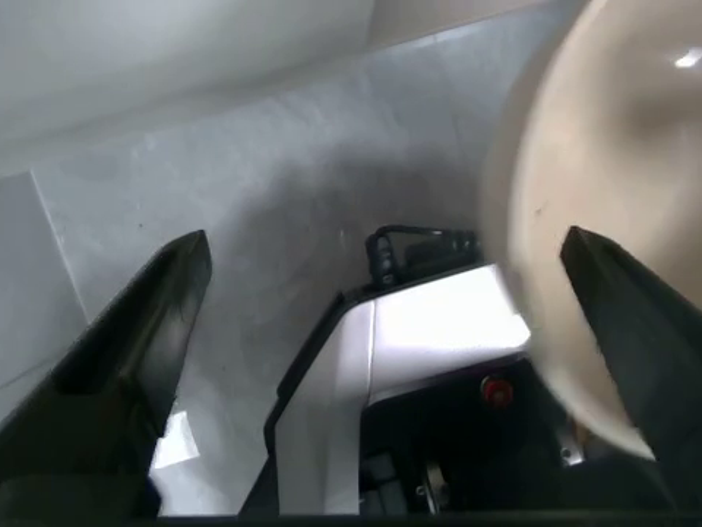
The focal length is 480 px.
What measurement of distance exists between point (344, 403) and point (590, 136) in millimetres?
340

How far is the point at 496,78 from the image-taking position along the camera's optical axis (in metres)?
0.630

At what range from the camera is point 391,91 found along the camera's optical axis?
0.626 meters

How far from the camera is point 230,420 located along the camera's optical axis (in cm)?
70.3

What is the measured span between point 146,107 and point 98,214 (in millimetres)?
284

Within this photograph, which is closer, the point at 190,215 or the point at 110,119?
the point at 110,119

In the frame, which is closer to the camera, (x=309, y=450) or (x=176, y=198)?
(x=309, y=450)

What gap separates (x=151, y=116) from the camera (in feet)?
1.426

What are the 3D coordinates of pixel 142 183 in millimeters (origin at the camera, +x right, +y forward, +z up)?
(-272, 622, 104)

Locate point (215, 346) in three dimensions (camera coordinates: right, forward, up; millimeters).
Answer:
(-192, 673, -117)

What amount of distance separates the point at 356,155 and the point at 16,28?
0.458 metres

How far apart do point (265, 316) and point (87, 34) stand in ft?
1.556

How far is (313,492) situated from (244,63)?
385mm

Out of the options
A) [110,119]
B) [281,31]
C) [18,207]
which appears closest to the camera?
[281,31]

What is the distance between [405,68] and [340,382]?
415 mm

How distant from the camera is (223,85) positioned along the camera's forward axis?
407 mm

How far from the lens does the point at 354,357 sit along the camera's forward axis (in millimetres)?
432

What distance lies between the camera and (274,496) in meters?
0.469

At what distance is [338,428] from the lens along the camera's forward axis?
44.4 cm

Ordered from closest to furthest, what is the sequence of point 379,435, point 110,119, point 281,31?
point 281,31
point 110,119
point 379,435

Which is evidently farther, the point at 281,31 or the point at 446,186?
the point at 446,186

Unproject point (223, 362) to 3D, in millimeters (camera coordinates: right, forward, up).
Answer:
(-184, 681, -141)

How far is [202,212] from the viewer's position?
2.084 ft
